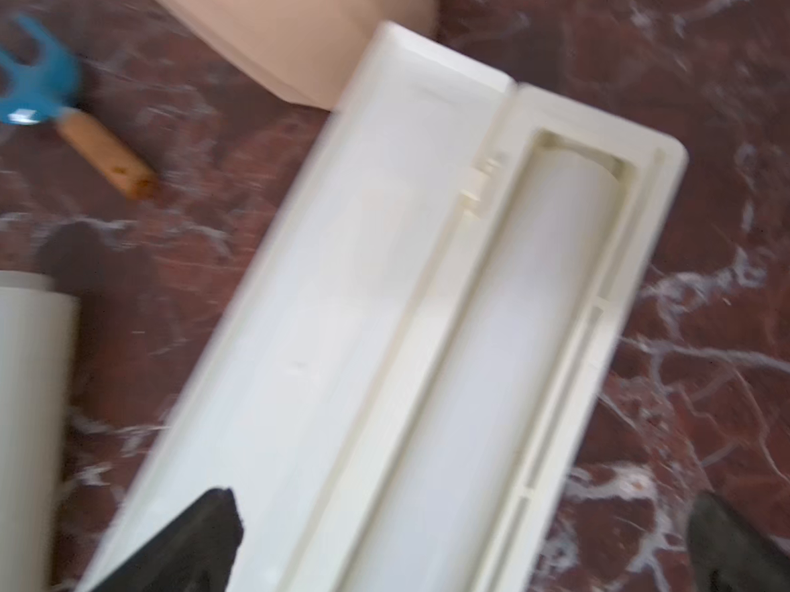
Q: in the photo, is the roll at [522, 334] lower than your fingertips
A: No.
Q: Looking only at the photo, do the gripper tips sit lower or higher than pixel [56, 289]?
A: The gripper tips are lower in the photo.
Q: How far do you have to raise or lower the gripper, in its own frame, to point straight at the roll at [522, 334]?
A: The gripper should go 4.2 centimeters down.
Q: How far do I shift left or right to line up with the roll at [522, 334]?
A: Maybe 3.0 centimeters right.
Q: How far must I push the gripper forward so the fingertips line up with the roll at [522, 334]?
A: About 11.5 centimeters along the axis.
